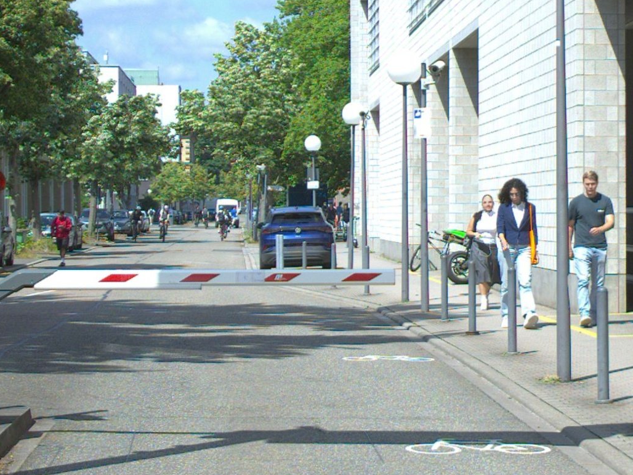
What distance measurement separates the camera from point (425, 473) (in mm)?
11947

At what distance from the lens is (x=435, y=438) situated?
13.8 meters

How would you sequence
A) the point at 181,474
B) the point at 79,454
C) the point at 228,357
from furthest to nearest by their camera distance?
the point at 228,357, the point at 79,454, the point at 181,474

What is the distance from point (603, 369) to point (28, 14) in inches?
1382

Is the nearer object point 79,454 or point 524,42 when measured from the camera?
point 79,454

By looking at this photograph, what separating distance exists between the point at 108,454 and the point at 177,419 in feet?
7.39

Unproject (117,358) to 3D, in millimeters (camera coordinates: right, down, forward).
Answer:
(-1894, 1141, 20082)

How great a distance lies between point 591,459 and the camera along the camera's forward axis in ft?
41.9

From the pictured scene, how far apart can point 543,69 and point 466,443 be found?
20115mm

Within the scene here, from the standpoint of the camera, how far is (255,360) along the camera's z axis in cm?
2017

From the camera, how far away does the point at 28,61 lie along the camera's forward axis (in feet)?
173

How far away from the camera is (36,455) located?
1245cm

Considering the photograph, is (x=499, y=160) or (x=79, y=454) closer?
(x=79, y=454)

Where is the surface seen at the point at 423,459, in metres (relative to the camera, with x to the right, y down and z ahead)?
(0.64, 1.32, 12.59)

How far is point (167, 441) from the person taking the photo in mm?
13425

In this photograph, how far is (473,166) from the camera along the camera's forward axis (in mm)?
43895

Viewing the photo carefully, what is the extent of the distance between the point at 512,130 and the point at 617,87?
9.09m

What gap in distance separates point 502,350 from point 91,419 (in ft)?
24.6

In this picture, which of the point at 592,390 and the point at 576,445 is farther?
the point at 592,390

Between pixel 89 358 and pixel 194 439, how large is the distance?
6507 millimetres

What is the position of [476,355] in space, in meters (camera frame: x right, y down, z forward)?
(1.59, 1.16, 20.89)

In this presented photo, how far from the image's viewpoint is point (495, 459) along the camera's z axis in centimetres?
1270

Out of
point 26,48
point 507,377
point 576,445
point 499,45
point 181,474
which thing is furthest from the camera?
point 26,48
